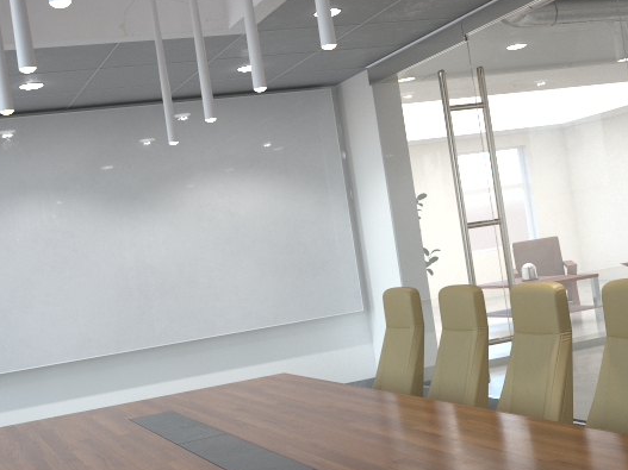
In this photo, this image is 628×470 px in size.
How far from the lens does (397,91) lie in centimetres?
1039

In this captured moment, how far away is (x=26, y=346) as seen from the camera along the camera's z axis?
33.8 ft

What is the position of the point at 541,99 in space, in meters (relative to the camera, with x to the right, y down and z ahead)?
(1.75, -1.04, 8.15)

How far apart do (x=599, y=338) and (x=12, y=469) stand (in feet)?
14.9

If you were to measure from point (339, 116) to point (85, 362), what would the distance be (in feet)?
12.7

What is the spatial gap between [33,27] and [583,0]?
154 inches

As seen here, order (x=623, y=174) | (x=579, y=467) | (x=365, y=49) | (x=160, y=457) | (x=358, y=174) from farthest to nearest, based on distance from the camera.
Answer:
(x=358, y=174) > (x=365, y=49) > (x=623, y=174) > (x=160, y=457) > (x=579, y=467)

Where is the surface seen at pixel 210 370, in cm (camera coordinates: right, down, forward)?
(-110, 144, 1114)

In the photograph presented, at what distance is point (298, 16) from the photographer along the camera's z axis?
8048 millimetres

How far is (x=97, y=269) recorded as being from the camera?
10.6 m

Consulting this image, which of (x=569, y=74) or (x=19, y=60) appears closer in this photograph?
(x=19, y=60)

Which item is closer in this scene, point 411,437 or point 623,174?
point 411,437

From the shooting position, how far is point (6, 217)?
405 inches

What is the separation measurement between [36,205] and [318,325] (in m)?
3.30

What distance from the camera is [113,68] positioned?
900 cm

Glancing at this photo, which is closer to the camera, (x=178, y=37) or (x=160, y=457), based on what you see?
(x=160, y=457)

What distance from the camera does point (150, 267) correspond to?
1077 cm

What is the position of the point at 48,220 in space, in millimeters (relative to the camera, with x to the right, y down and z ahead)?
(-2630, -141, 10439)

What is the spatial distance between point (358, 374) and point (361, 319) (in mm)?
610

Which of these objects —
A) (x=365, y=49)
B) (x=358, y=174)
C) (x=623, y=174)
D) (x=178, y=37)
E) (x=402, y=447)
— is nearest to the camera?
(x=402, y=447)

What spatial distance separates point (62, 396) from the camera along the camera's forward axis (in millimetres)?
10581

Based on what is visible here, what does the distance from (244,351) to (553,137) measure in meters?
4.57

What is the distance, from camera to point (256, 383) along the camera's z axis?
23.2 feet
